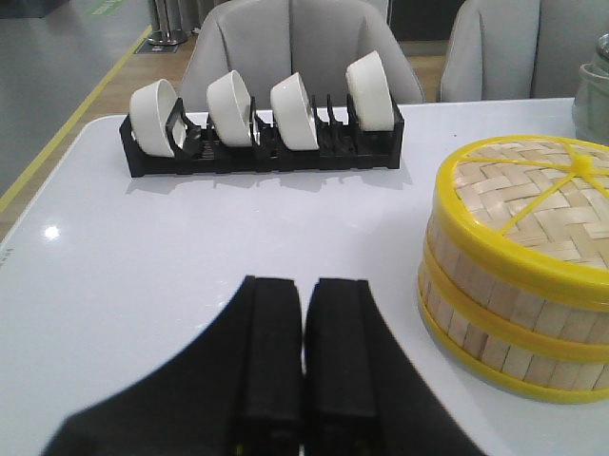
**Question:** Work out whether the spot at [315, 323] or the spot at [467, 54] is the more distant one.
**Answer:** The spot at [467, 54] lies farther out.

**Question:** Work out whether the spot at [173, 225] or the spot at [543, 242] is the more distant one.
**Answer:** The spot at [173, 225] lies farther out.

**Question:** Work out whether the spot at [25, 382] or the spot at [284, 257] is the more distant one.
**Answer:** The spot at [284, 257] lies farther out.

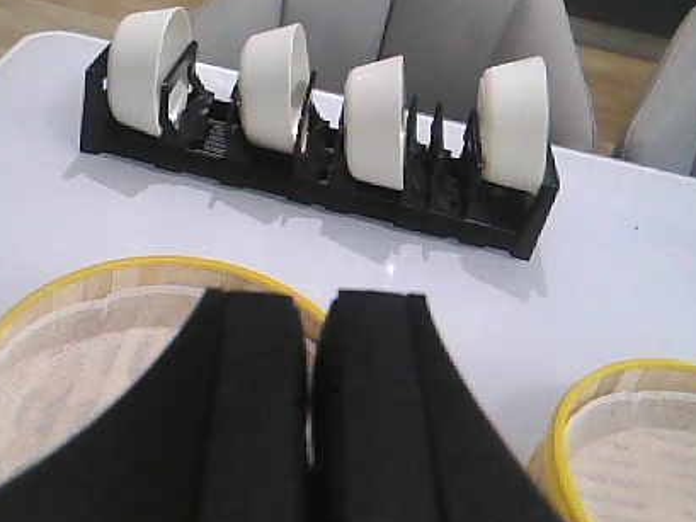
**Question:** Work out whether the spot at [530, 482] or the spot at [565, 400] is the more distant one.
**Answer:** The spot at [565, 400] lies farther out.

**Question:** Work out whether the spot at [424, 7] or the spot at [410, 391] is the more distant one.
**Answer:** The spot at [424, 7] lies farther out.

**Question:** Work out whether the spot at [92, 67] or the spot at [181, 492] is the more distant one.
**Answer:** The spot at [92, 67] lies farther out.

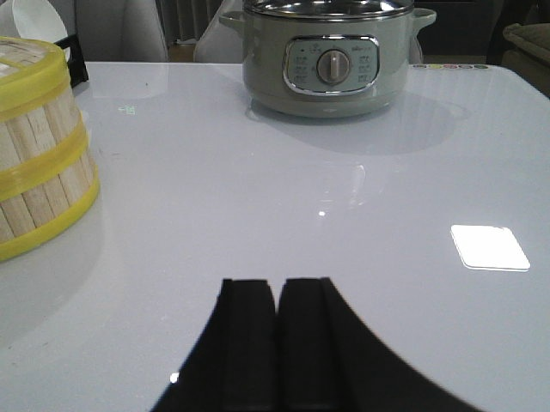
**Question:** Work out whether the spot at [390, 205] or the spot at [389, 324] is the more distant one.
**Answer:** The spot at [390, 205] lies farther out.

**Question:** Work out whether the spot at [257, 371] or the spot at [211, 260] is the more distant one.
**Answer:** The spot at [211, 260] lies farther out.

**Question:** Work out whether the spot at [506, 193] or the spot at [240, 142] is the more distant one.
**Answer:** The spot at [240, 142] lies farther out.

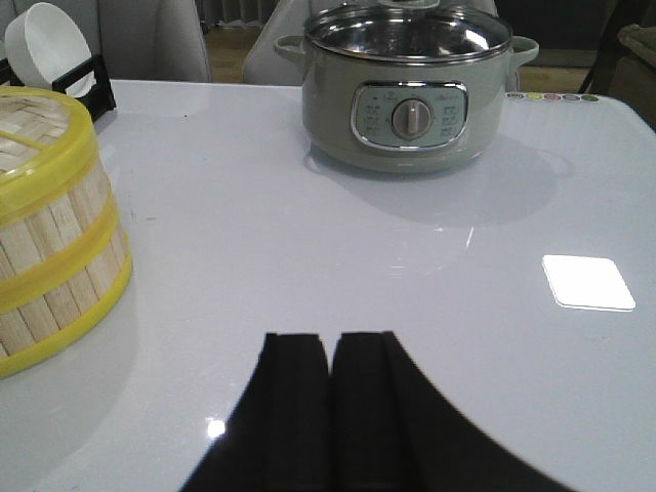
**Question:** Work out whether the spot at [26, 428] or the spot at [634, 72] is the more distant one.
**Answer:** The spot at [634, 72] lies farther out.

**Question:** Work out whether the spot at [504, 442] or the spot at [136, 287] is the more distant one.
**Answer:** The spot at [136, 287] lies farther out.

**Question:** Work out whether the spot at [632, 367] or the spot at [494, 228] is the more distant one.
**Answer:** The spot at [494, 228] lies farther out.

